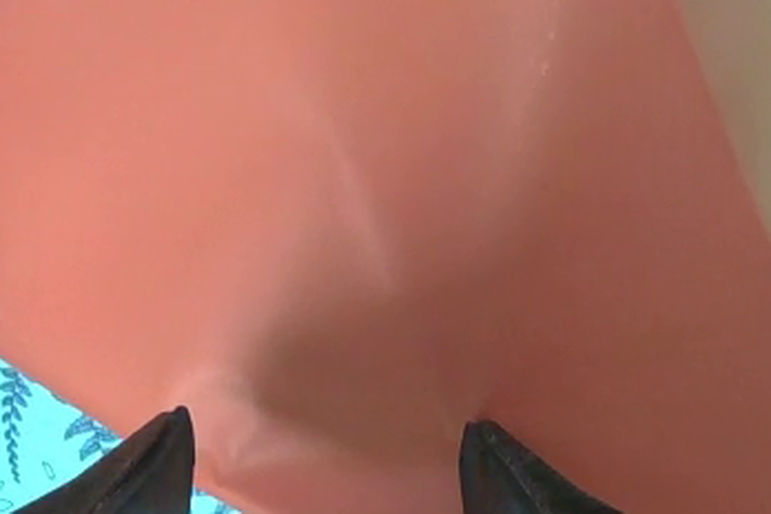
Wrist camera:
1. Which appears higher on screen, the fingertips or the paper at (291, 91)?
The paper at (291, 91).
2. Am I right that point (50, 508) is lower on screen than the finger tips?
Yes.
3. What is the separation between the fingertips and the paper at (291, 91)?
6.2 centimetres.
